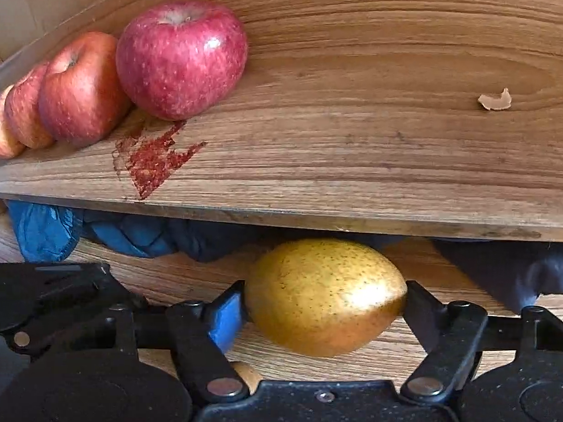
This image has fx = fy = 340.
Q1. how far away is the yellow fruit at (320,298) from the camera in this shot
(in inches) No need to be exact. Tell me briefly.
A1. Relative to the camera, the yellow fruit at (320,298) sits at a depth of 5 inches.

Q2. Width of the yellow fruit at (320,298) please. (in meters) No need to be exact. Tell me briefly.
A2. The span of the yellow fruit at (320,298) from edge to edge is 0.06 meters.

